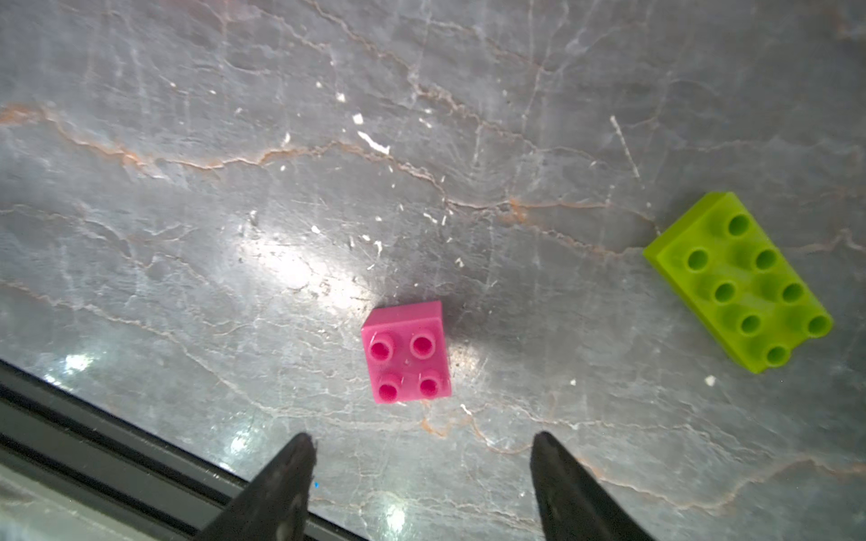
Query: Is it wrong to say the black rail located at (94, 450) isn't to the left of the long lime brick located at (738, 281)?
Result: Yes
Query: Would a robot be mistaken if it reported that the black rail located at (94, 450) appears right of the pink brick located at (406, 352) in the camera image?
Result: Yes
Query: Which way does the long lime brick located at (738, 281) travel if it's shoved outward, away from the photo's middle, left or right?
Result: Right
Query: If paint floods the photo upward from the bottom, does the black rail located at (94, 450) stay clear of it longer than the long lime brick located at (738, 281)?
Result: No
